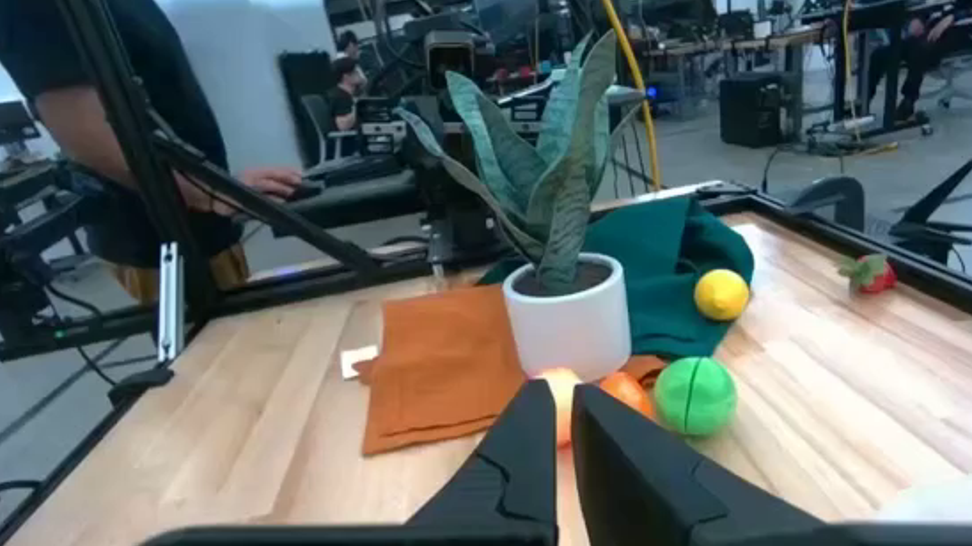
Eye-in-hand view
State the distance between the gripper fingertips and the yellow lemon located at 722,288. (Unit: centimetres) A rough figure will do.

42 centimetres

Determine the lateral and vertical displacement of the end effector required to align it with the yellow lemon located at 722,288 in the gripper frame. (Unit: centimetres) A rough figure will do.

right: 18 centimetres and down: 10 centimetres

